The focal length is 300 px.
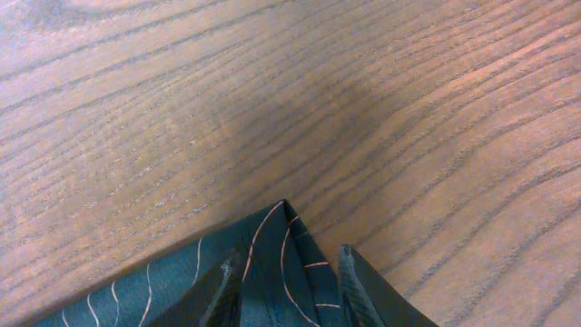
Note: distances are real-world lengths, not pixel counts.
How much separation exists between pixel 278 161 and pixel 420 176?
6.2 centimetres

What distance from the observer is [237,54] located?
0.487ft

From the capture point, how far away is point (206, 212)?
0.435 ft

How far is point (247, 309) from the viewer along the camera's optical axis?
118 millimetres

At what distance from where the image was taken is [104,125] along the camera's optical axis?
0.149 metres

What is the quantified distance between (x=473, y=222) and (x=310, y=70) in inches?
3.81

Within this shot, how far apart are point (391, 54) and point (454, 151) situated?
0.053m

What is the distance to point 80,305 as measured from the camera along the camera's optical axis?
0.421 feet

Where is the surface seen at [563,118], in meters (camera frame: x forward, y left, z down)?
(0.123, -0.116, -0.018)

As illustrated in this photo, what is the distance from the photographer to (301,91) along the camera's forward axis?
0.458ft

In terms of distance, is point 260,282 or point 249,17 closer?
point 260,282

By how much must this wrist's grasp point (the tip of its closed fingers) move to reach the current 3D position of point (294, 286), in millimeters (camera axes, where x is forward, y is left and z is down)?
(24, -3, 15)

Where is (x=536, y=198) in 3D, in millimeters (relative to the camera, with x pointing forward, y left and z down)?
(117, -100, 15)

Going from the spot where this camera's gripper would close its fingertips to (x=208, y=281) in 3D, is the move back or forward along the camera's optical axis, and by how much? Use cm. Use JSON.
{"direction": "back", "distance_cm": 2.5}

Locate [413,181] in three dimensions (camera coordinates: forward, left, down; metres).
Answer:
(0.125, -0.053, 0.008)

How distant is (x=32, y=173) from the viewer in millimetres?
148

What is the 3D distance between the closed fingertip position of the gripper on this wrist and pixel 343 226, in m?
0.038

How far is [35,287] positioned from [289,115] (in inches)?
5.56

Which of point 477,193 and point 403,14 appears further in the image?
point 403,14

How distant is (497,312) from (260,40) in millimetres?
156

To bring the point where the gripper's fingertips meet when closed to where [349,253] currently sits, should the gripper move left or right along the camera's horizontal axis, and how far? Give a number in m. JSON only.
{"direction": "right", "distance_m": 0.018}

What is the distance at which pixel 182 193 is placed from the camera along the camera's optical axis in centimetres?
13.6

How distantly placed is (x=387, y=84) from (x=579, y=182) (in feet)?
0.280

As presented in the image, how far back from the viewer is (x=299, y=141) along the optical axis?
0.134 m

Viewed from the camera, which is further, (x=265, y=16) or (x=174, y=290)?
(x=265, y=16)
